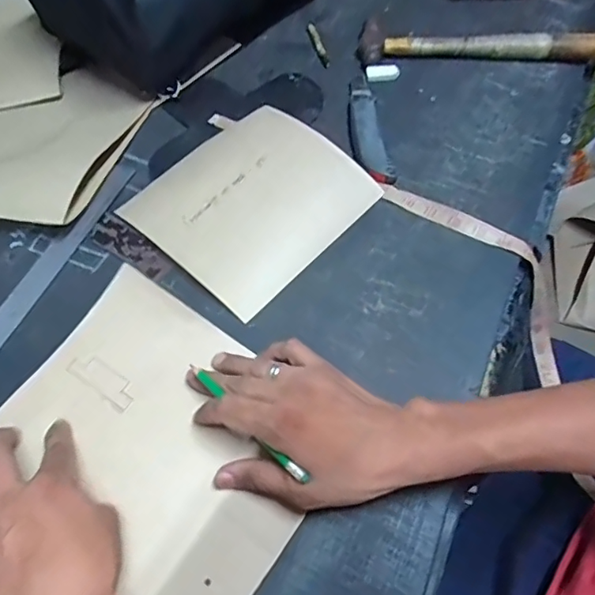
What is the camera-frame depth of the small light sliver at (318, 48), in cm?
64.2
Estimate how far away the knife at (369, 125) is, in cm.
56.3
